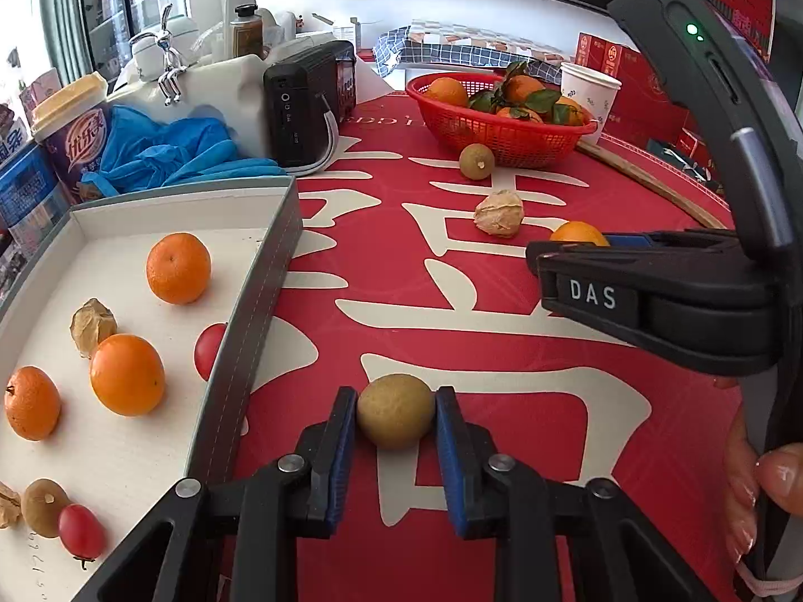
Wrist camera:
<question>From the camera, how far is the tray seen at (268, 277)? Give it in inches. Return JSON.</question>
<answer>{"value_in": 6}</answer>
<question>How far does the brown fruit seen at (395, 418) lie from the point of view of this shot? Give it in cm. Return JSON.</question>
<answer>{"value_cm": 10}</answer>
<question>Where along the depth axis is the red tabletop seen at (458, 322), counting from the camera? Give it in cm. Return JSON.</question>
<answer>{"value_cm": 15}</answer>
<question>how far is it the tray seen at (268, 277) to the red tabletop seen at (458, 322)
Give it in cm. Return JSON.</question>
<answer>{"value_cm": 9}</answer>
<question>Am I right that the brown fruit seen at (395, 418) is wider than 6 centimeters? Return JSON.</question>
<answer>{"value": false}</answer>
